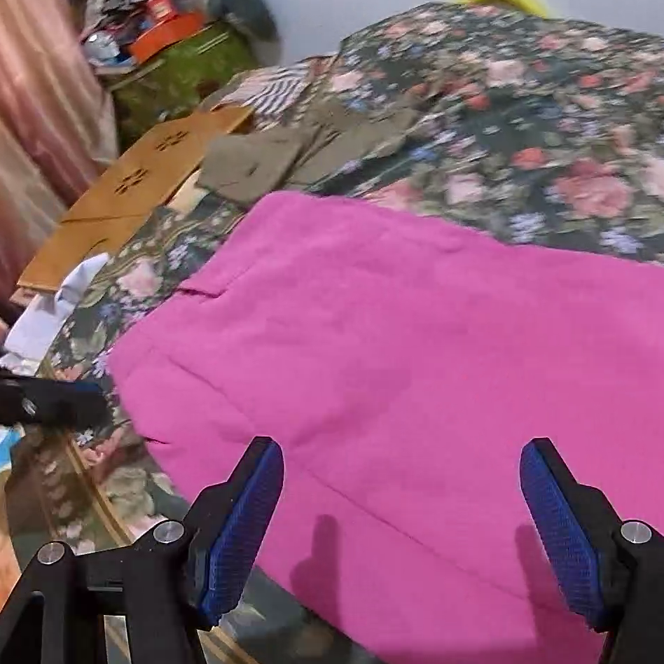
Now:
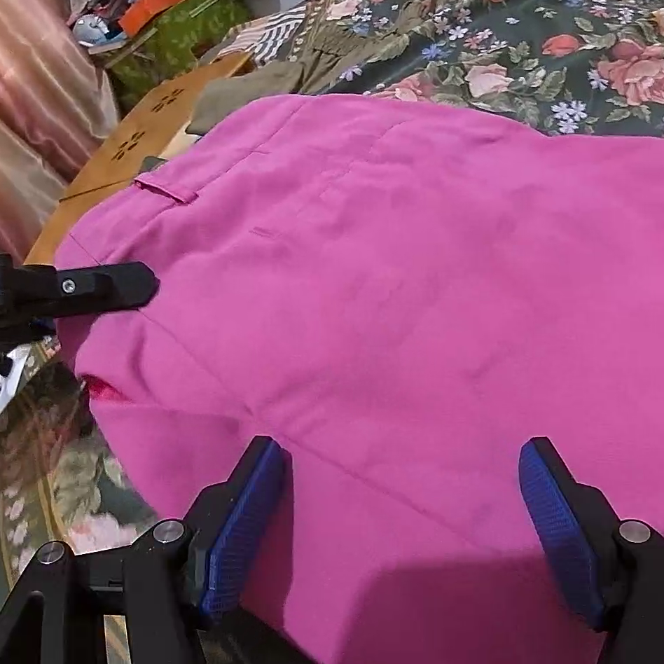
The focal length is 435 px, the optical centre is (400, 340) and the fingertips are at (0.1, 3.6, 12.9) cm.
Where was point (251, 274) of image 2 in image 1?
[267, 349]
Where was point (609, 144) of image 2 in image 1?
[553, 257]
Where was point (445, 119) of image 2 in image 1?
[422, 229]
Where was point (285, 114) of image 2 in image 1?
[290, 216]
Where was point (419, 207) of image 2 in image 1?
[398, 304]
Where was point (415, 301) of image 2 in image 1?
[397, 379]
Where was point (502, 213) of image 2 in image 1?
[465, 313]
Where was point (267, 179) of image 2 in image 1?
[276, 275]
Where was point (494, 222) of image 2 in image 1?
[458, 319]
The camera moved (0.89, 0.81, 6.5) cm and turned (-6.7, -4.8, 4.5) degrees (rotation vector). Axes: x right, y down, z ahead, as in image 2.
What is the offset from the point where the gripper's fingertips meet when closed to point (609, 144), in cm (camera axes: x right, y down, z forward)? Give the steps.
In image 1: (553, 257)
Lens distortion: too large to triangulate
Depth ≈ 18.2 cm
Right of the camera ≈ 10.4 cm
Down from the camera ≈ -9.7 cm
Offset = (right, down, depth) - fingertips = (10.4, -9.7, 18.2) - (0.1, 3.6, 12.9) = (10.3, -13.3, 5.3) cm
Between the fingers? no
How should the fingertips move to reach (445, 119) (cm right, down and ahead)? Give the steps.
In image 1: (422, 229)
Lens distortion: too large to triangulate
Depth ≈ 20.7 cm
Right of the camera ≈ 2.4 cm
Down from the camera ≈ -11.6 cm
Offset = (right, down, depth) - fingertips = (2.4, -11.6, 20.7) - (0.1, 3.6, 12.9) = (2.3, -15.2, 7.8) cm
Between the fingers? no
